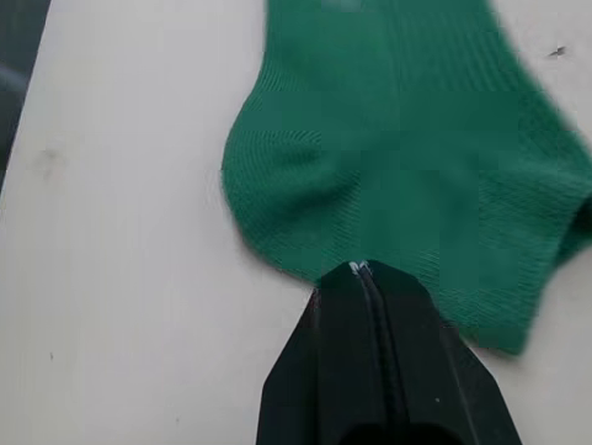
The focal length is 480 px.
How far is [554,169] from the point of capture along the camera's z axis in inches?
4.06

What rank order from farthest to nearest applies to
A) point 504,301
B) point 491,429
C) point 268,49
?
point 268,49
point 504,301
point 491,429

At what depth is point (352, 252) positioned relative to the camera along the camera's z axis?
0.109 metres

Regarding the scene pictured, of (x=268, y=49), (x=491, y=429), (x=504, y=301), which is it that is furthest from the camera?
(x=268, y=49)

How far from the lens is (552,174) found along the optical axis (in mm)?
102

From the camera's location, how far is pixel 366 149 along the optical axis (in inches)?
4.58

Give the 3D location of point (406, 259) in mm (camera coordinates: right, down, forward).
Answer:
(24, 8, 105)

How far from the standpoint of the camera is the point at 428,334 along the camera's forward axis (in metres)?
0.067

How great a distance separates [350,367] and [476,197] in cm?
5.9

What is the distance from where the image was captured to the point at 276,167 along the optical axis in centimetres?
11.3

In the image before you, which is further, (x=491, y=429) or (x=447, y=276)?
(x=447, y=276)

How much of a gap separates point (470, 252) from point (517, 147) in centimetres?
3.0

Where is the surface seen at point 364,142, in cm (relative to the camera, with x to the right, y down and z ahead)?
(1.7, -1.9, 11.7)

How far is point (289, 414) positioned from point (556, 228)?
0.069m

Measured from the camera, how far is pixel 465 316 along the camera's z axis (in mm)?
95

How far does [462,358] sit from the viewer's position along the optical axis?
0.066m

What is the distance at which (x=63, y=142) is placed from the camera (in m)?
0.144

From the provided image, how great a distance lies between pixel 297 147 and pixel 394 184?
0.080 feet

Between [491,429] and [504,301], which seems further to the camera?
[504,301]

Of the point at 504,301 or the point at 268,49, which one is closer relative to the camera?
the point at 504,301

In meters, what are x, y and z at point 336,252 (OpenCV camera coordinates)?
(0.009, 0.007, 0.109)

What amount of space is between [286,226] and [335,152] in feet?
0.069

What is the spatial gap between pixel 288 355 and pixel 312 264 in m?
0.038
